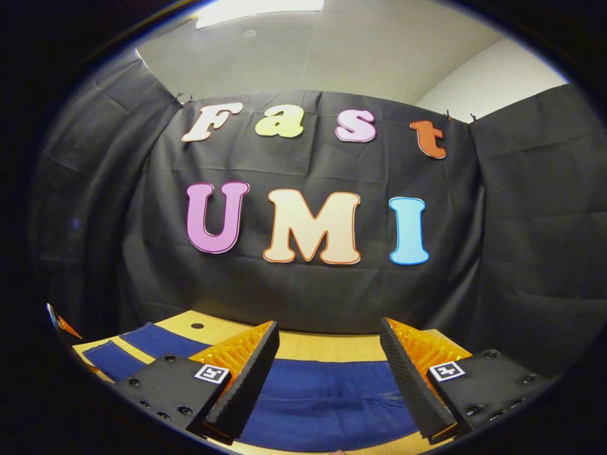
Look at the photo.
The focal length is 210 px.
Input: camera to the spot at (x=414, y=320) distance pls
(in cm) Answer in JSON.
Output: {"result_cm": 67}
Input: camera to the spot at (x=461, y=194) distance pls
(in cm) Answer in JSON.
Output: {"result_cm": 70}
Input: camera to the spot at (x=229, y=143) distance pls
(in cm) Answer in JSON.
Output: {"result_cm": 79}
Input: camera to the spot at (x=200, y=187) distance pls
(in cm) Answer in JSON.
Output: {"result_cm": 76}
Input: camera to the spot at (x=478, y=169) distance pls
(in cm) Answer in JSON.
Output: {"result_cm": 71}
